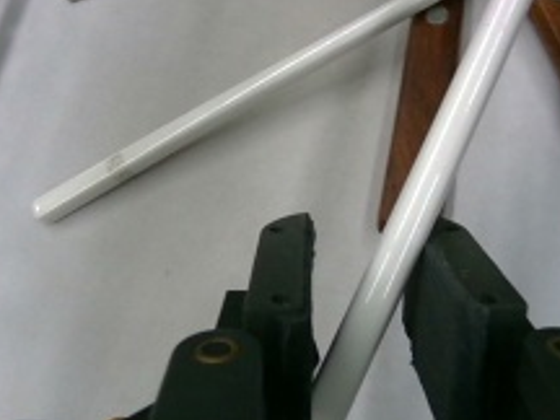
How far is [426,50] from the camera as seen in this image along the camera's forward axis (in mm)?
150

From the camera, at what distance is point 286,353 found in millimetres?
72

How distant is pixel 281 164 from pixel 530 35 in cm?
7.9

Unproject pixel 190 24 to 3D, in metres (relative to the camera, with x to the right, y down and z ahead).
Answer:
(-0.028, -0.059, 0.183)

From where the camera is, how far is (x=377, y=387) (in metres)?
0.140

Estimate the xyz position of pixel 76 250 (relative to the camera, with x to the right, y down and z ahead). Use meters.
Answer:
(-0.061, 0.012, 0.171)

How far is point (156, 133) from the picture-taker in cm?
16.9

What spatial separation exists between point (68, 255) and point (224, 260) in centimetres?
4.9

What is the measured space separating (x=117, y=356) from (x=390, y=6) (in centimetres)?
12.3

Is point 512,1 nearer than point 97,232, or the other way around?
point 512,1

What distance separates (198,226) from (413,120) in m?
0.067

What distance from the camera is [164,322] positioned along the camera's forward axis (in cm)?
15.8

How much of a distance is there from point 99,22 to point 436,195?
149 mm

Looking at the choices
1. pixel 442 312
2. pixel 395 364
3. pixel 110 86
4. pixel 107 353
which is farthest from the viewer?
pixel 110 86

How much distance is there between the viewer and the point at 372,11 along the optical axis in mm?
155

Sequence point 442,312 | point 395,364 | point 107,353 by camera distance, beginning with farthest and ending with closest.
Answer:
1. point 107,353
2. point 395,364
3. point 442,312

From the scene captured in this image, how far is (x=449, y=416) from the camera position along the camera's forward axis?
75mm

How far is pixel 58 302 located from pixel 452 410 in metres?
0.129

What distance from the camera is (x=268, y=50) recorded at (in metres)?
0.173

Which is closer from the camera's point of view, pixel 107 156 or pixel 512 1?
pixel 512 1

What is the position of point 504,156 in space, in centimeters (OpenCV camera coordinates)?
(6.0, -1.4, 14.7)

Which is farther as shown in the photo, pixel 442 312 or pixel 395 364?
pixel 395 364

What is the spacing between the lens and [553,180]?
0.142 metres
